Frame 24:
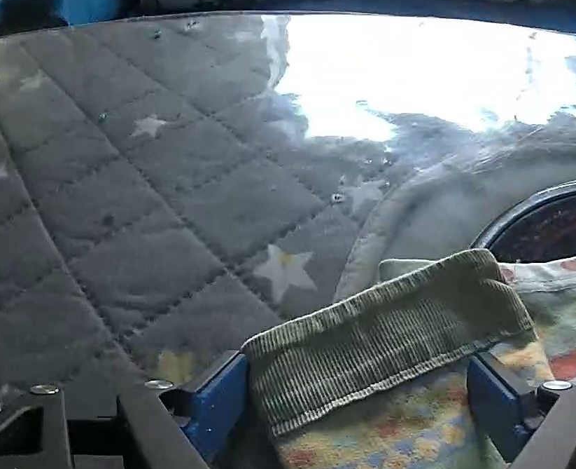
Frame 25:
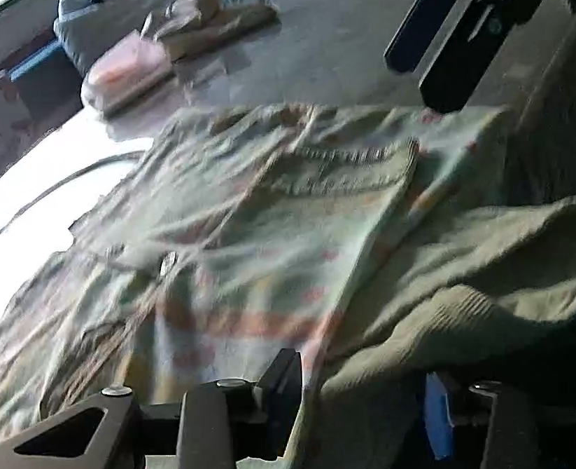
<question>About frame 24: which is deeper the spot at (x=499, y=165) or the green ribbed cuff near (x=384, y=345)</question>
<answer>The spot at (x=499, y=165).</answer>
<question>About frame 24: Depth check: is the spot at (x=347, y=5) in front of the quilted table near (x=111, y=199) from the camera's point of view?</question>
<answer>No.</answer>
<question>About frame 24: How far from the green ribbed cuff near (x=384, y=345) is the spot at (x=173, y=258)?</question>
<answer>3.8in.</answer>
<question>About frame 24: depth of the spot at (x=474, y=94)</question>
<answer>12.0in.</answer>
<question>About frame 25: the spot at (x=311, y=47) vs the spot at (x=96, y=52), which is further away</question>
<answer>The spot at (x=96, y=52).</answer>
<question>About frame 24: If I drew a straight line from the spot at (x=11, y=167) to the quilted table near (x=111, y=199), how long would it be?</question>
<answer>3.3in.</answer>
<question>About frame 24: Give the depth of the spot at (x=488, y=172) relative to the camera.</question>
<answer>9.7in.</answer>
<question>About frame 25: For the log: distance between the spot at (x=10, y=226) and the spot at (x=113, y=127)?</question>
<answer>7.0in.</answer>
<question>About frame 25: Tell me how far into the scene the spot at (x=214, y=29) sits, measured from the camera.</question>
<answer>28.2in.</answer>
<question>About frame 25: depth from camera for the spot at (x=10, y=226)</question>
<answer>19.8in.</answer>
